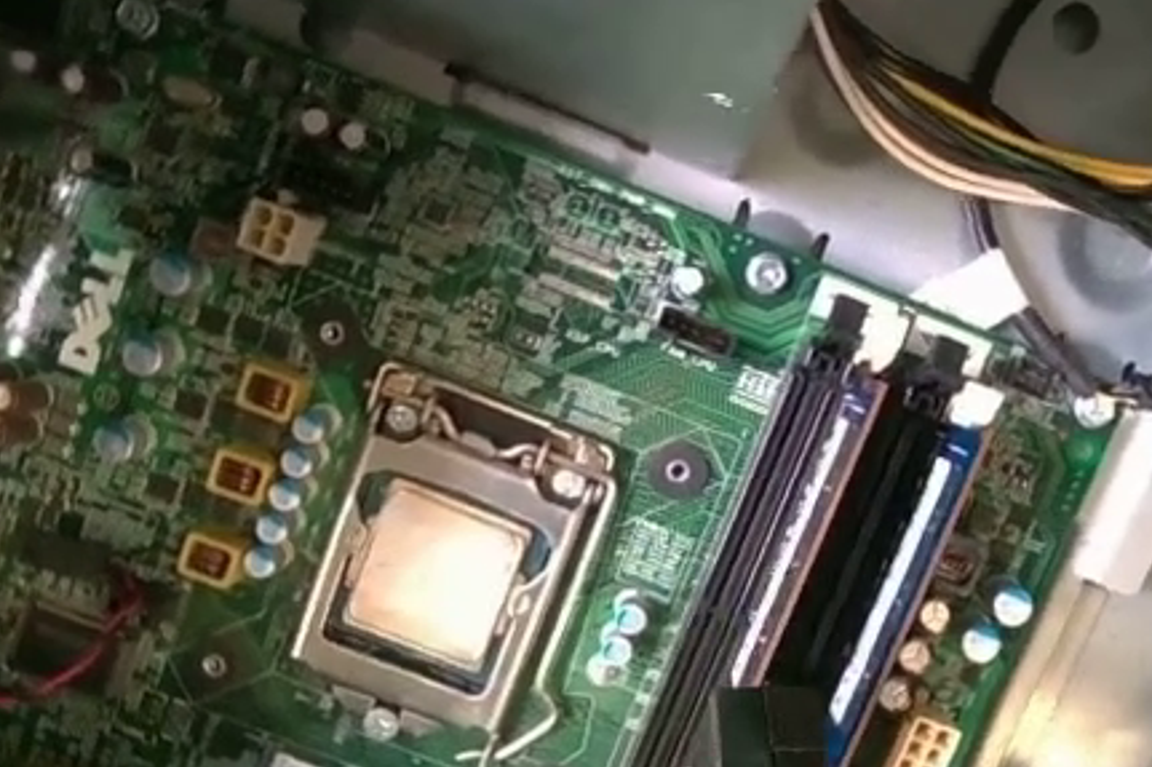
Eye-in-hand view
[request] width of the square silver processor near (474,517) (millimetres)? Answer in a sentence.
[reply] The span of the square silver processor near (474,517) from edge to edge is 50 millimetres.
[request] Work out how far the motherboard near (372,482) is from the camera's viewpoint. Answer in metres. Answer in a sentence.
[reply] From the viewpoint of this photo, the motherboard near (372,482) is 0.212 metres away.
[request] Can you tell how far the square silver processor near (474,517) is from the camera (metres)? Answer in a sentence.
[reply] The estimated depth of the square silver processor near (474,517) from the camera is 0.212 metres.
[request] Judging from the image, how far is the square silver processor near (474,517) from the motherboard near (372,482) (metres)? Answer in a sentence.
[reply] The actual distance between the square silver processor near (474,517) and the motherboard near (372,482) is close to 0.022 metres.
